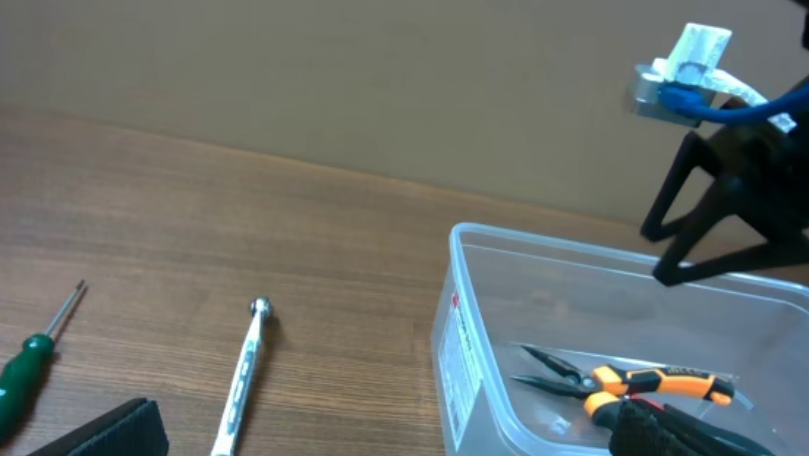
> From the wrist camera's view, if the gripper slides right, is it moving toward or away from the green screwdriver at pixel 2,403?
Away from.
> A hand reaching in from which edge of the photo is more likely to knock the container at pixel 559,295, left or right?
Right.
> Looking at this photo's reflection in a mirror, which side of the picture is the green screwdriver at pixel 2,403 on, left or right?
Right.
